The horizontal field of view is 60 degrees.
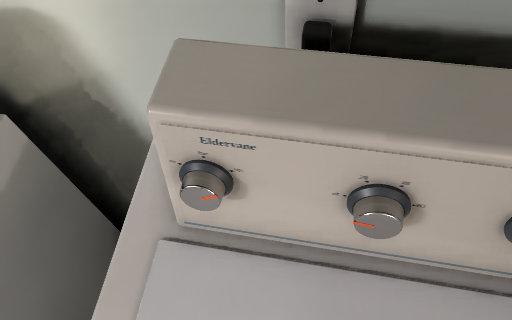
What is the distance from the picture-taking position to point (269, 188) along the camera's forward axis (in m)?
0.341

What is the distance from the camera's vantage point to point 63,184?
77.4 centimetres

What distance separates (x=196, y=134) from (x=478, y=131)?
18.6 cm

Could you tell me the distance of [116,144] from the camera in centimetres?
82.7

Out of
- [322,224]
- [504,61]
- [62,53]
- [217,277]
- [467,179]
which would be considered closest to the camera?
[467,179]

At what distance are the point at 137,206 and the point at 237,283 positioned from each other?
0.414ft

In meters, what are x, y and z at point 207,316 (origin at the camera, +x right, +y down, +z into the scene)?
(-0.041, 0.133, 0.374)

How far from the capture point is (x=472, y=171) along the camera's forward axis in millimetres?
285

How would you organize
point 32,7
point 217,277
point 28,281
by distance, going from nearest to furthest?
point 217,277
point 32,7
point 28,281

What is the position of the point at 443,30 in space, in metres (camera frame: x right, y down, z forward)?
(0.193, -0.134, 0.453)

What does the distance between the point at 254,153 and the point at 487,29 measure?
29.5 cm

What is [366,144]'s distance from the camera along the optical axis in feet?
0.942

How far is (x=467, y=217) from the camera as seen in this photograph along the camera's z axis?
0.320m

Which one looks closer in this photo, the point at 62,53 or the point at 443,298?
the point at 443,298

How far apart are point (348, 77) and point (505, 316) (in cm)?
23.7

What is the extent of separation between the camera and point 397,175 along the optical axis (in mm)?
301

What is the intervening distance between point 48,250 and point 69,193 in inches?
4.14

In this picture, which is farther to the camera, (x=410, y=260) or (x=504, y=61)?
(x=504, y=61)

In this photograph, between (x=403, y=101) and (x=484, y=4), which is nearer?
(x=403, y=101)

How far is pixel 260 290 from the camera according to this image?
381 mm

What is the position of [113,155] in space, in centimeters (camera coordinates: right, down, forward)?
(-28.3, -0.9, 87.2)

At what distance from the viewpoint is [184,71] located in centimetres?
32.2

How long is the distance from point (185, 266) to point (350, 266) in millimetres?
147
